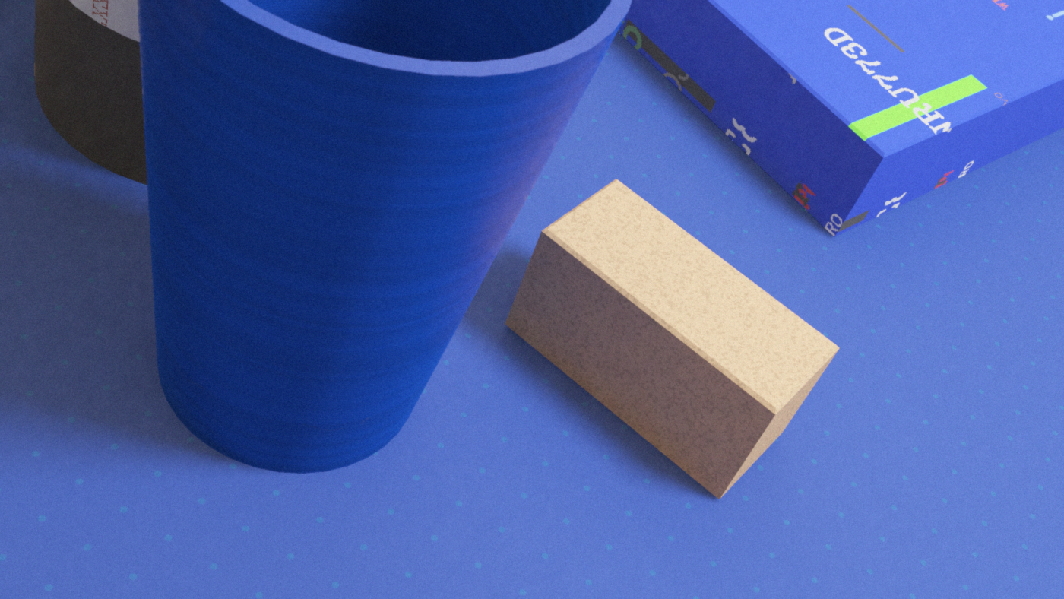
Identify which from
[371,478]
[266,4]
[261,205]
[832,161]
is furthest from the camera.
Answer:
[832,161]

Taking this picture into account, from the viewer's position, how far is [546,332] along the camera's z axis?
305 millimetres

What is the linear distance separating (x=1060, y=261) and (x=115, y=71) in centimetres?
26.4

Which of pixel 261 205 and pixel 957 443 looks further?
pixel 957 443

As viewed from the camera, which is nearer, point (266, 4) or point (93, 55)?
point (266, 4)

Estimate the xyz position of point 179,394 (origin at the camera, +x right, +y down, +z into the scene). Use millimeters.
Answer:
(-69, 19, 265)

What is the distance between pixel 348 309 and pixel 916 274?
19.6 cm

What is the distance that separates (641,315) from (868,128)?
0.347ft

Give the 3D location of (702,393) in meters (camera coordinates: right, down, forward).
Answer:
(0.036, 0.020, 0.284)

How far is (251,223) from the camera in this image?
213mm

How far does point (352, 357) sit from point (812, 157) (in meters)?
0.172

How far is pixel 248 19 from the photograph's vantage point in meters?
0.182

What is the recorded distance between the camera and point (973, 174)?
0.408 meters

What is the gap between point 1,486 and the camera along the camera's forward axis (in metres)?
0.252

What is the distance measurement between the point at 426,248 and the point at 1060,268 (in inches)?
9.40

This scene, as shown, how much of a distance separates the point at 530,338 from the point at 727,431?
0.052 m

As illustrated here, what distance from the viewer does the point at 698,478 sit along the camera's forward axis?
0.973ft

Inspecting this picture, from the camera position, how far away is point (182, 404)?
266 millimetres

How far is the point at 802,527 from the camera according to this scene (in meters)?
0.298

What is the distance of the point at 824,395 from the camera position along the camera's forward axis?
1.073 ft

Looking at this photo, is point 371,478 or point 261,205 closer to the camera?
point 261,205

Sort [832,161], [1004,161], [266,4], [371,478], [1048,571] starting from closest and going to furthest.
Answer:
[266,4] < [371,478] < [1048,571] < [832,161] < [1004,161]

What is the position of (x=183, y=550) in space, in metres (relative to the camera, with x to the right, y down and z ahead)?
(-0.065, 0.047, 0.253)
